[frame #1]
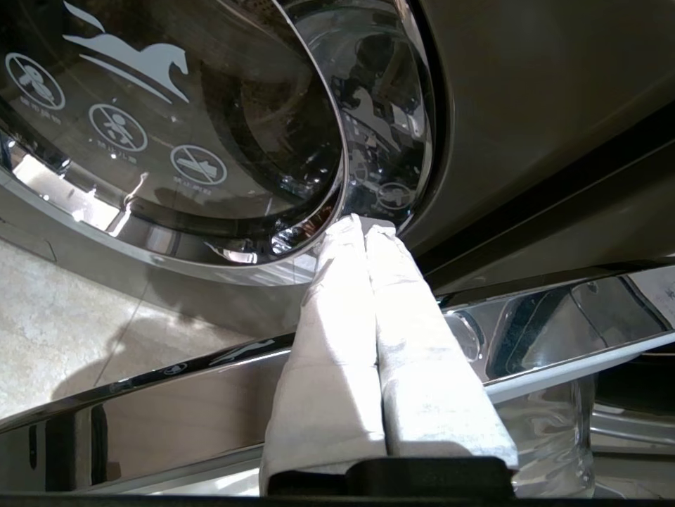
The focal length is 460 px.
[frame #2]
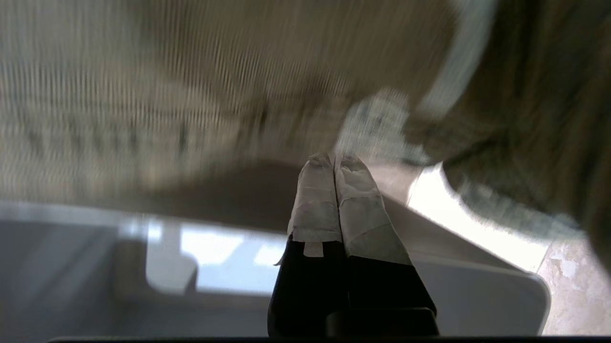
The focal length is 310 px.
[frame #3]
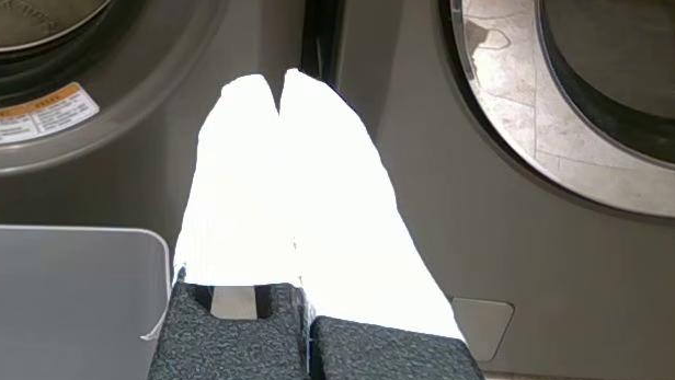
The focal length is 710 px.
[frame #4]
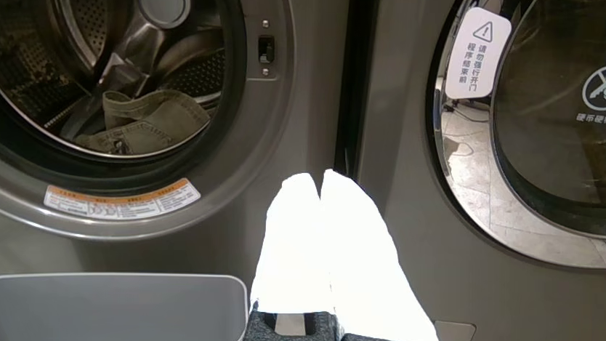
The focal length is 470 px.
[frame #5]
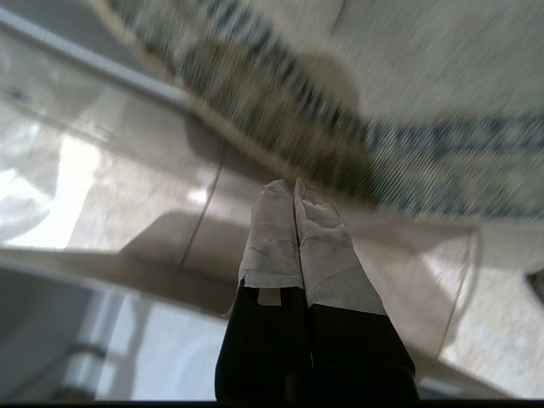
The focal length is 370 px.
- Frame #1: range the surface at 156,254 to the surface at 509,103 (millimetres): 434
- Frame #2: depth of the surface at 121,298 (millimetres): 416
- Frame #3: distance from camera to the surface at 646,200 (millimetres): 743
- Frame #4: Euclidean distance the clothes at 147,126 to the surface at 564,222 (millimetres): 664
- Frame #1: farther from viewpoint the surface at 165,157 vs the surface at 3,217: surface at 3,217
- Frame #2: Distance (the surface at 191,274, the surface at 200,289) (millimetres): 27
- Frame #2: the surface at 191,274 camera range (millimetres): 465
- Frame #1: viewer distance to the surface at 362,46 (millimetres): 279
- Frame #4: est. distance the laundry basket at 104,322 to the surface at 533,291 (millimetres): 678
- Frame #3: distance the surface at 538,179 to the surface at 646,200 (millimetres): 101
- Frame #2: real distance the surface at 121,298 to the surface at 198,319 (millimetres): 109
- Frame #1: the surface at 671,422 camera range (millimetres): 786
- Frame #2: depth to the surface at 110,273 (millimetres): 401
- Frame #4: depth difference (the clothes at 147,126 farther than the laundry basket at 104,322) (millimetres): 115
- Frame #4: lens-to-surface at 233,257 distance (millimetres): 767
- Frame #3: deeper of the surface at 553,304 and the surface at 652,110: surface at 553,304
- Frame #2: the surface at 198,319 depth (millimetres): 421
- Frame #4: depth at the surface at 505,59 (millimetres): 560
